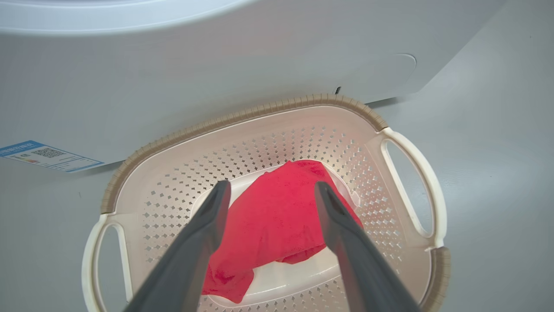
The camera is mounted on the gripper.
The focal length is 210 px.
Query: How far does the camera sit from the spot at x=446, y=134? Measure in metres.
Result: 0.394
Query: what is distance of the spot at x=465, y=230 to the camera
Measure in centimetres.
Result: 35.3
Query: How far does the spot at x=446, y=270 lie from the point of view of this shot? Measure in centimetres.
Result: 16.6
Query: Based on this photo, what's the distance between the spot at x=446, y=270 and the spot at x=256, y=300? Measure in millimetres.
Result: 217
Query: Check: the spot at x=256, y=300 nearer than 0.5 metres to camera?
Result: Yes
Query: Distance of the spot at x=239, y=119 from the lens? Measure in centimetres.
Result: 20.9
